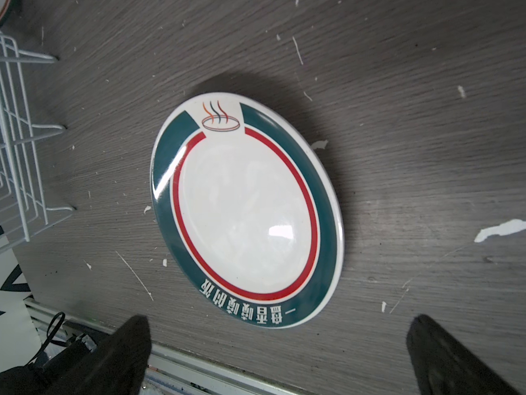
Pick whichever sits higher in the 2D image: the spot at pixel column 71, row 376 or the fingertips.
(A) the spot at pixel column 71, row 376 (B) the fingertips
B
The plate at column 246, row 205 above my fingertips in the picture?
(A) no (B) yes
B
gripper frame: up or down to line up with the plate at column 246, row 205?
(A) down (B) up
A
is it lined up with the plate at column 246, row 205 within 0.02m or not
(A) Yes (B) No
B
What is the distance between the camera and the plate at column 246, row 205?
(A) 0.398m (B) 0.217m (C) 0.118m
B
